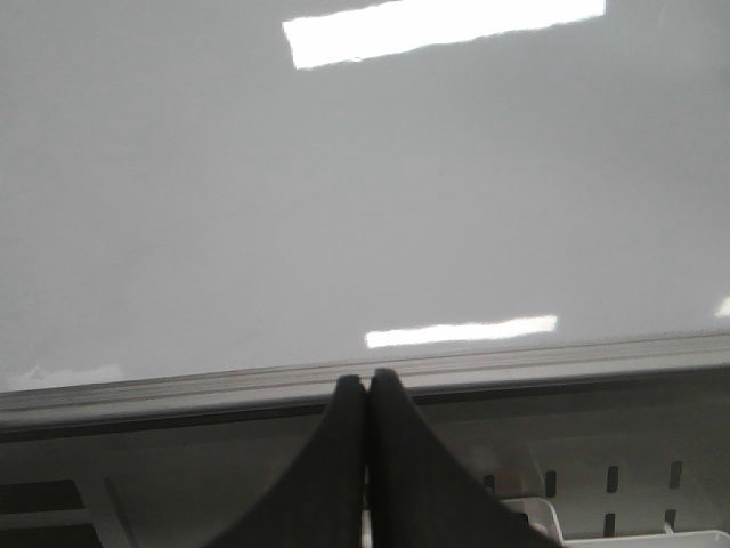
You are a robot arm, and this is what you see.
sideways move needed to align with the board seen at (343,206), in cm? 1.2 centimetres to the left.
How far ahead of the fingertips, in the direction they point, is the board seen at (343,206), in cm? 20.3 centimetres.
